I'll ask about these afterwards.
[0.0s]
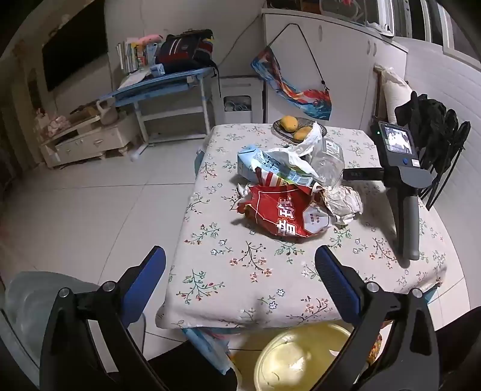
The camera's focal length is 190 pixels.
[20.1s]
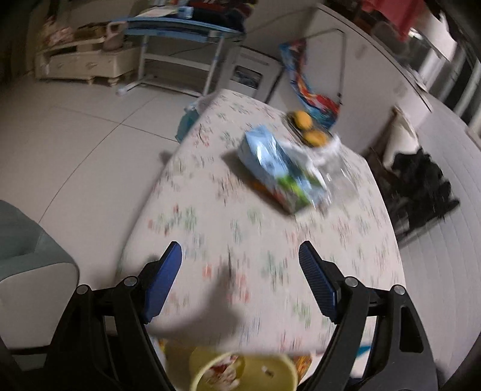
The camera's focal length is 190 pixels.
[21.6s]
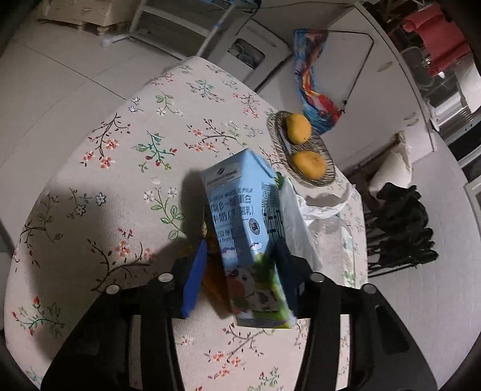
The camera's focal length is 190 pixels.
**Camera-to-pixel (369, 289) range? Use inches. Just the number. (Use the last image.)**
2.4

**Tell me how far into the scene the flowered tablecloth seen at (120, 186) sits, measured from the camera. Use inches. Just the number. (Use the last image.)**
4.6

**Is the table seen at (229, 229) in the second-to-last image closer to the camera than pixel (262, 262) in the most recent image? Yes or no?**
no

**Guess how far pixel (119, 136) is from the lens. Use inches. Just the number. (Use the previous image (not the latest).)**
30.2

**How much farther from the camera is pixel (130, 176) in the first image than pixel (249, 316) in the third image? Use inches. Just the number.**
40.6

